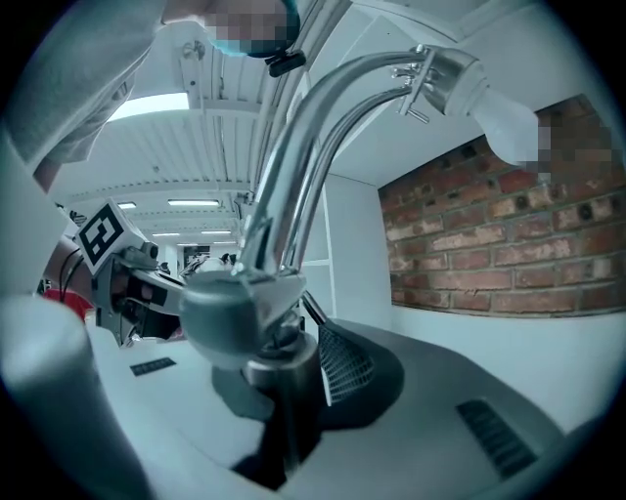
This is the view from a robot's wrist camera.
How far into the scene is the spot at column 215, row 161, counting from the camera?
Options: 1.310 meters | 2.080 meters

2.080 meters

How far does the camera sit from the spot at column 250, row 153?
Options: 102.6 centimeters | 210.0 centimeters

210.0 centimeters

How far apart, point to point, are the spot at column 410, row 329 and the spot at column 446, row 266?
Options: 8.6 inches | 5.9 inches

8.6 inches

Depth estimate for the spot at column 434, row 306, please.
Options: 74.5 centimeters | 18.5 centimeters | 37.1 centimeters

37.1 centimeters

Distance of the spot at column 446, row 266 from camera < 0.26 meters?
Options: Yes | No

No

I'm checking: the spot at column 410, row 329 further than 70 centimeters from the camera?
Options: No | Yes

No

